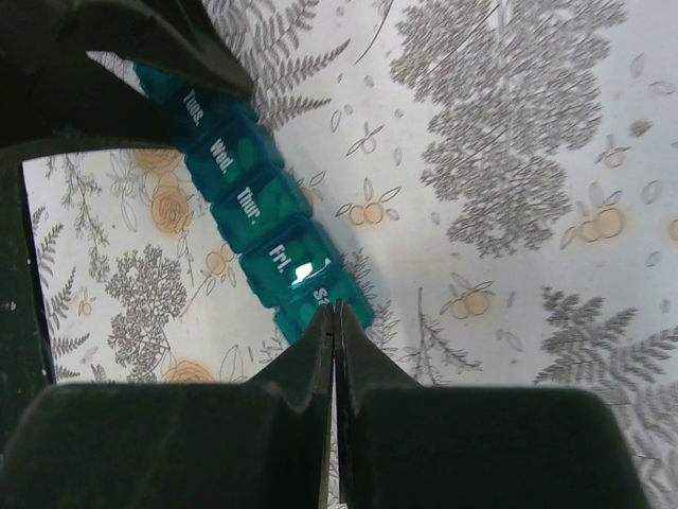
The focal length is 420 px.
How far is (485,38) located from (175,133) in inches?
5.81

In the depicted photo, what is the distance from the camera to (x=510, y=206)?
0.174 meters

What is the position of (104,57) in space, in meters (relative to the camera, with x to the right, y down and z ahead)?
(-0.139, -0.119, 0.243)

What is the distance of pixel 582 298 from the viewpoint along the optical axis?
16.6 cm

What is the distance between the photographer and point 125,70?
0.239m

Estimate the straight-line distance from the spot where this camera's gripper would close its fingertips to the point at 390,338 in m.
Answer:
0.054

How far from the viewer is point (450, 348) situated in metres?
0.184

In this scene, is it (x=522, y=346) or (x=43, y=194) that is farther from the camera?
(x=43, y=194)

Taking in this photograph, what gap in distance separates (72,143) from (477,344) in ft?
0.607

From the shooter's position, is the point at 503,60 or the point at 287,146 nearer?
the point at 503,60

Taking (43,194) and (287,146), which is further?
(43,194)

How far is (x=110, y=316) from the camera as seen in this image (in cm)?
25.2

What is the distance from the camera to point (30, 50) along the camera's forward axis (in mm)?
95

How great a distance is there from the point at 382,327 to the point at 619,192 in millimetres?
111

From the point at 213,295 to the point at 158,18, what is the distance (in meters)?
0.136

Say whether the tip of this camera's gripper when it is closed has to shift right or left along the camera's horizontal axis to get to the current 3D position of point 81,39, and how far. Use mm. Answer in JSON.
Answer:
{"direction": "left", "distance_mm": 68}

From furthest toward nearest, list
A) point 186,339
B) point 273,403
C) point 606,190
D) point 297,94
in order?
point 186,339 > point 297,94 > point 606,190 > point 273,403

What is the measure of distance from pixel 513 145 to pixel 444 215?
40mm

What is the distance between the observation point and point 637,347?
160mm

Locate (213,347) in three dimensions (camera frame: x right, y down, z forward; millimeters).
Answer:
(-69, 48, 227)

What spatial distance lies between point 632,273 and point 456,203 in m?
0.073

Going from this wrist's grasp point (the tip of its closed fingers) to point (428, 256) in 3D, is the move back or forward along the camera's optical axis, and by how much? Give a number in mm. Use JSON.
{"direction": "forward", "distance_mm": 37}

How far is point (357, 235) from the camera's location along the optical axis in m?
0.197

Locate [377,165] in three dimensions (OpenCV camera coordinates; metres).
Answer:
(0.018, -0.043, 0.192)

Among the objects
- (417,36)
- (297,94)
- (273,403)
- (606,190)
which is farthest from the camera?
(297,94)

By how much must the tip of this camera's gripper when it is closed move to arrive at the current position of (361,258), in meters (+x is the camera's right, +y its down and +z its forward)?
(0.012, -0.020, 0.047)

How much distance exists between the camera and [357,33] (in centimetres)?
19.3
